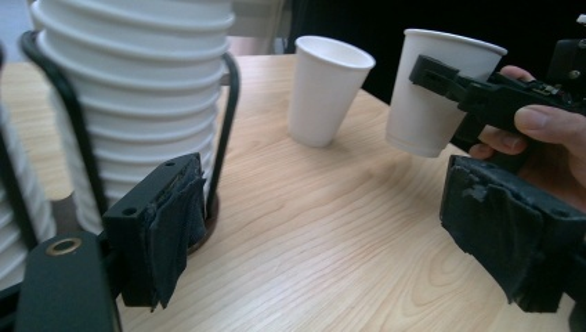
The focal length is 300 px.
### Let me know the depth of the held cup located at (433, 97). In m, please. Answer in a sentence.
Relative to the camera, the held cup located at (433, 97) sits at a depth of 0.265 m.

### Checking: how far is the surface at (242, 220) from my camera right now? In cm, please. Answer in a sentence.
The surface at (242, 220) has a depth from the camera of 25.2 cm.

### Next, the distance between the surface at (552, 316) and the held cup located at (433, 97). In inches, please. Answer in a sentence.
The segment joining the surface at (552, 316) and the held cup located at (433, 97) has a length of 8.2 in.

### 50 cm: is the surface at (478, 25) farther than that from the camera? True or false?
true

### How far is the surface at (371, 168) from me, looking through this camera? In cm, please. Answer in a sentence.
From the lens, the surface at (371, 168) is about 36.4 cm away.

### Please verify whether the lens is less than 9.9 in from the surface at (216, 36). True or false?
true

